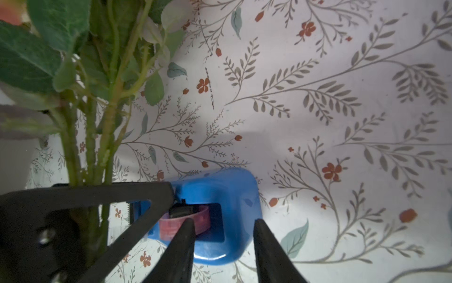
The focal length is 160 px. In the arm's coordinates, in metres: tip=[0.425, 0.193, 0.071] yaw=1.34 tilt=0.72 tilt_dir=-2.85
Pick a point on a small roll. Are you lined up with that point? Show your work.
Small roll: at (201, 222)
Going straight down, the gripper lands at: (228, 225)
Offset right in the picture ≈ -0.021 m
Offset up in the picture ≈ -0.002 m
Picture right, in the arm's axes = (cos(yaw), sin(yaw)) = (cos(1.34), sin(1.34)) = (0.229, 0.973)
Picture up, in the arm's axes = (-sin(yaw), cos(yaw)) = (-0.973, 0.229)
Move = offset right × picture right + offset up × picture up = -0.021 × (0.229, 0.973) + (-0.002) × (-0.973, 0.229) = (-0.003, -0.021) m
Goal = tip + move = (0.425, 0.193) + (-0.003, -0.021) = (0.422, 0.172) m
Length of the move = √((-0.003)² + (-0.021)²) = 0.021 m
Lined up (within 0.02 m)? 0.021 ≥ 0.02, so no
